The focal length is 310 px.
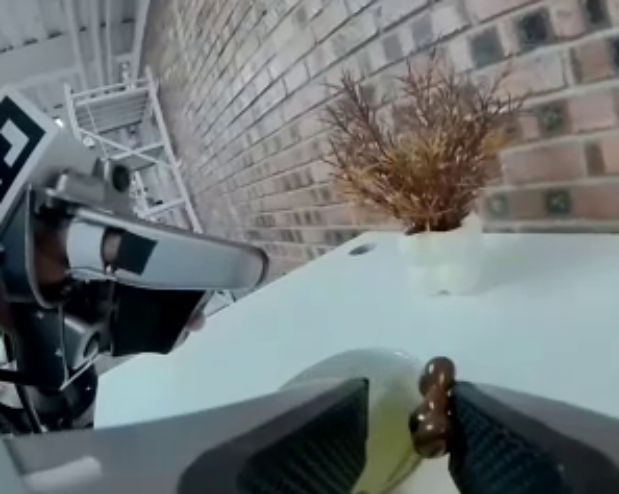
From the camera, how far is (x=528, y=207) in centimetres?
38.2

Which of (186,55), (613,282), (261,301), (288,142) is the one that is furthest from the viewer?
(186,55)

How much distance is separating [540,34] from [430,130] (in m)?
0.232

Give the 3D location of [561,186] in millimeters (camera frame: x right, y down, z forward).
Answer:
(332, -82, 326)

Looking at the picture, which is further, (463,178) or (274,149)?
(274,149)

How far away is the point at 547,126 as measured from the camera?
1.023 feet

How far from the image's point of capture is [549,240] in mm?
345

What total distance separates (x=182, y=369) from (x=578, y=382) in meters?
0.460

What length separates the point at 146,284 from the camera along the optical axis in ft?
0.545

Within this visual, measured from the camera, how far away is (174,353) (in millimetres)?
500

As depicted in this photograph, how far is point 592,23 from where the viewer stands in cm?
21.0

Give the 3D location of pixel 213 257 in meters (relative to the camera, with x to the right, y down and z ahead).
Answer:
(-0.051, 0.006, 0.175)

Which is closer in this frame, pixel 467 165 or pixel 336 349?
pixel 467 165

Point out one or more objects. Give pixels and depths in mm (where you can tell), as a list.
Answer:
- cup [394,445]
- spoon [432,409]
- white pot [444,261]: 319 mm

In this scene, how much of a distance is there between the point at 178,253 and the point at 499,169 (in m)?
0.432

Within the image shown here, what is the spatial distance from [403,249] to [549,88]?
0.284 meters

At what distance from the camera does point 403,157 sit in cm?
27.9

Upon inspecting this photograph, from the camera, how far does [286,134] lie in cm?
88.5
